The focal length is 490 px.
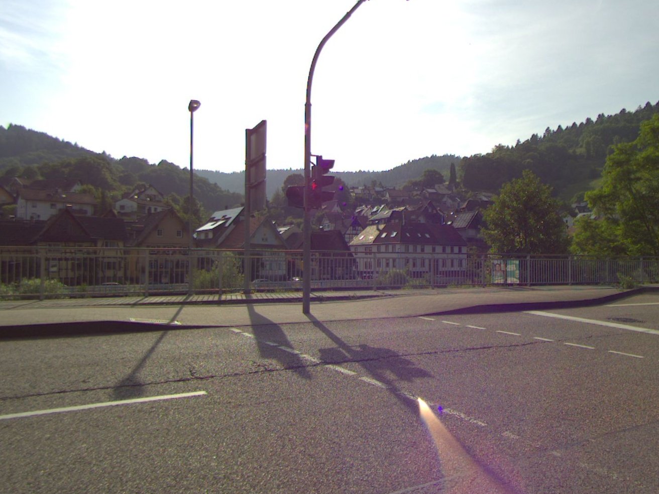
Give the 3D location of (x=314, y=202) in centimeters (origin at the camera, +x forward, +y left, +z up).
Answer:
(1090, 31, 93)

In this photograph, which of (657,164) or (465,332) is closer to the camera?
(465,332)

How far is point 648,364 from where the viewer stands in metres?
6.15

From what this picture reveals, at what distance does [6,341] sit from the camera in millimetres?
7441

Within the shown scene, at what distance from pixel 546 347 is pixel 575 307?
550cm

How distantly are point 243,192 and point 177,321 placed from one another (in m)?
5.91

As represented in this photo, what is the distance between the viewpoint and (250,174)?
14.5 metres

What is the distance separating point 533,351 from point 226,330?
4913mm

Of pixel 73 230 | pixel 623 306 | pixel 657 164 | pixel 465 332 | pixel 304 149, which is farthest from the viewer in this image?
pixel 73 230

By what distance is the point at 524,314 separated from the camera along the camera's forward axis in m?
10.9

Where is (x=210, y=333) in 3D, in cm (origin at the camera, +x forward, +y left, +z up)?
(816, 191, -134)

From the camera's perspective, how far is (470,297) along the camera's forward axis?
12704 mm

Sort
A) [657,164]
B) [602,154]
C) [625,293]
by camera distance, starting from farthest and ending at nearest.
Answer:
1. [602,154]
2. [657,164]
3. [625,293]

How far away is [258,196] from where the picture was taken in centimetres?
1369

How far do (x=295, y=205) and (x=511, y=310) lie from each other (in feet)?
18.4

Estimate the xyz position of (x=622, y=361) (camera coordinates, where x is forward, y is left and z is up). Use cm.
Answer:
(633, -390, -146)

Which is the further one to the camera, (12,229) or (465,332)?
(12,229)

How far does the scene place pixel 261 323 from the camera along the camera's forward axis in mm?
9275

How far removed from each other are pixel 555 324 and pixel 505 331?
1517 millimetres

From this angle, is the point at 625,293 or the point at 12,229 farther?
the point at 12,229

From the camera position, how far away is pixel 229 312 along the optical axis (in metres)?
10.6

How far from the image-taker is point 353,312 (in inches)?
429

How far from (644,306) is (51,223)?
230 ft
